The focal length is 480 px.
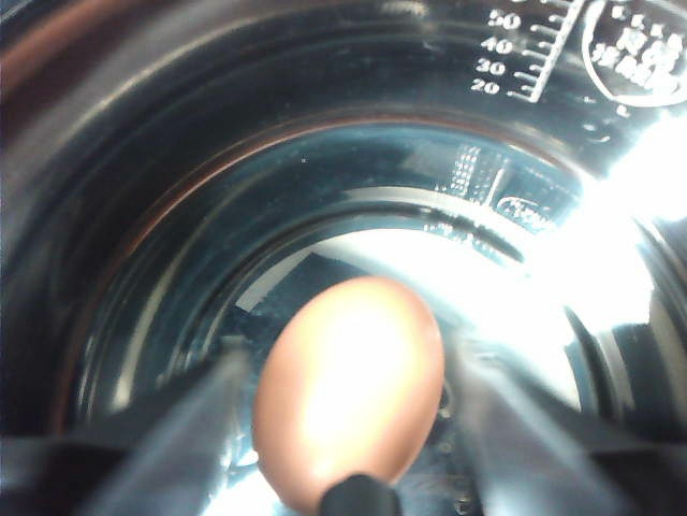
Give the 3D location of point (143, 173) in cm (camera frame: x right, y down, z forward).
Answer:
(-5.2, -2.1, 12.2)

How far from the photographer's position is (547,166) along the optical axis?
13.8 cm

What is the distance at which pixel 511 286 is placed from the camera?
6.90 inches

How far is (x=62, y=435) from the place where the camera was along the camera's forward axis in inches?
3.15

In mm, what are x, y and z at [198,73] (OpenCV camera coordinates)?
(-35, -42, 111)

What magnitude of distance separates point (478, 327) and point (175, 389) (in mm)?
108

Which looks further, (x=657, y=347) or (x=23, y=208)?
(x=657, y=347)

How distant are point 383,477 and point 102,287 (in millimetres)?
86

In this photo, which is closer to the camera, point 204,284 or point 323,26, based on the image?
point 323,26

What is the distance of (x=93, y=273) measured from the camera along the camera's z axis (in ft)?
0.408

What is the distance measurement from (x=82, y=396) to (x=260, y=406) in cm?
5.4

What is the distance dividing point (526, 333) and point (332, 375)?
0.097 m

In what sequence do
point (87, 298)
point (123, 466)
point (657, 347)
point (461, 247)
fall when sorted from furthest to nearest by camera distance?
point (461, 247) > point (657, 347) > point (87, 298) > point (123, 466)

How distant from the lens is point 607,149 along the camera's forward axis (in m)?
0.124

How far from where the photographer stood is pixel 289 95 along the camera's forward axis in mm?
128

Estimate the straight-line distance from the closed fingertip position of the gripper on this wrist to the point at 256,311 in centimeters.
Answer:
4.7

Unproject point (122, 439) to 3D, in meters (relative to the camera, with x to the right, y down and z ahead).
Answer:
(-0.044, 0.035, 0.093)

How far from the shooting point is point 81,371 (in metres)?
0.126

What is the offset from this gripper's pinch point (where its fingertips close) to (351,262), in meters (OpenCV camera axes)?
(0.000, -0.024, 0.043)

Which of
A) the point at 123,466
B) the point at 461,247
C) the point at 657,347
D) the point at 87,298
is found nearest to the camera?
the point at 123,466

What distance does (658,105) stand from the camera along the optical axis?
106 millimetres

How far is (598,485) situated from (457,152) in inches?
3.66

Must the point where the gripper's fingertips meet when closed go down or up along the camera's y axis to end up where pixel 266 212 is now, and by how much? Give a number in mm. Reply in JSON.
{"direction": "up", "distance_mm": 40}

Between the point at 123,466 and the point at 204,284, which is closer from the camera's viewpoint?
the point at 123,466

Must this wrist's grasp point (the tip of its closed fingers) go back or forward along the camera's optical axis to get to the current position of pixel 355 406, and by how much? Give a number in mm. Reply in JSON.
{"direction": "back", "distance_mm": 32}

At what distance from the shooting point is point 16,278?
0.102 m

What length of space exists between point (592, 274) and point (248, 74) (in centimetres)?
12.0
